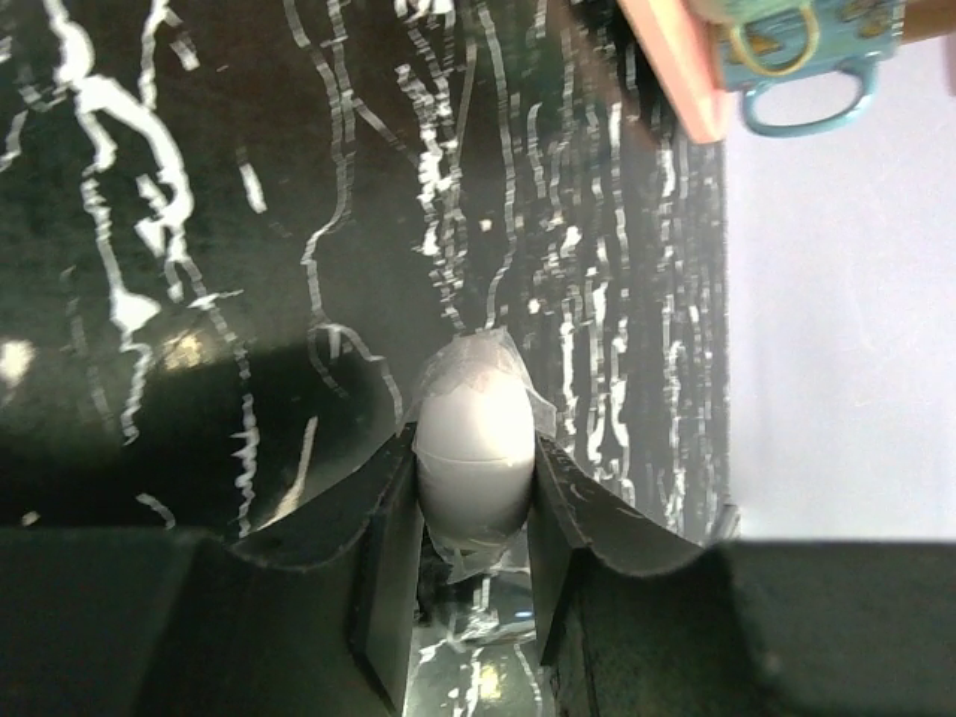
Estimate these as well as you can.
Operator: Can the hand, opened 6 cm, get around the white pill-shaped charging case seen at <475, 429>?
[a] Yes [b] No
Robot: [a]
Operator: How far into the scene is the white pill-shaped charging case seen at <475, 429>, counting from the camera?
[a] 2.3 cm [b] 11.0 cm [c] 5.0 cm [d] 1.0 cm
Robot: [b]
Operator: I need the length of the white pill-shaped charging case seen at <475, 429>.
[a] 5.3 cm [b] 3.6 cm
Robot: [b]
